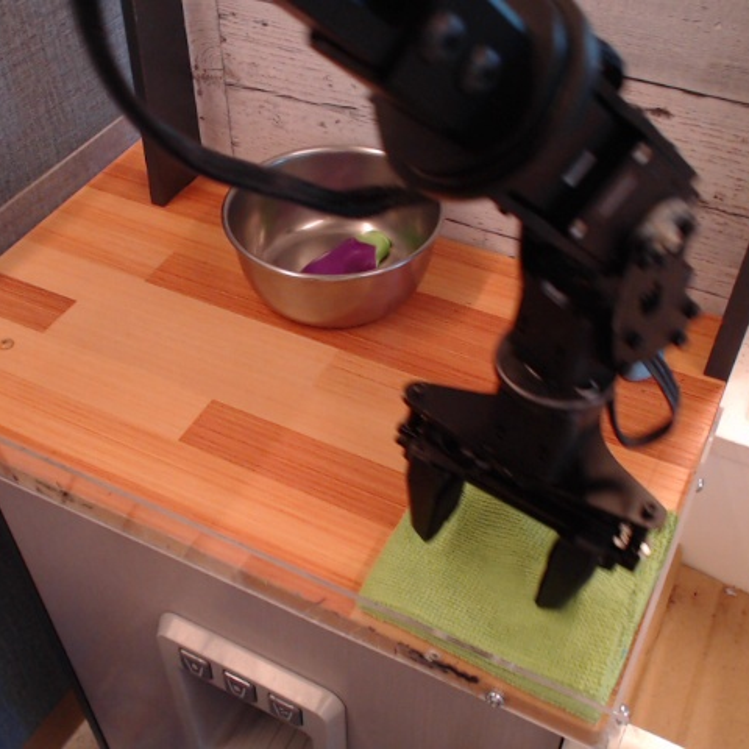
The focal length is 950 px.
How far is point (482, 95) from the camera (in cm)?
18.7
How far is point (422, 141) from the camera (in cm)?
19.6
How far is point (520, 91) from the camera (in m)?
0.184
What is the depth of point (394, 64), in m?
0.168
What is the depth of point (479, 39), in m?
0.178
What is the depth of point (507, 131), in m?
0.188
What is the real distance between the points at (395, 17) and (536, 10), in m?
0.035
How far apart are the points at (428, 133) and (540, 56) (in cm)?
2.7
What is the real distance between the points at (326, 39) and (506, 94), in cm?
3.7
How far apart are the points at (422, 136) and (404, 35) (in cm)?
3.2
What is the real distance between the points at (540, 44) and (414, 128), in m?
0.030
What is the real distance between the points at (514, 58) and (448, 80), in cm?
1.7
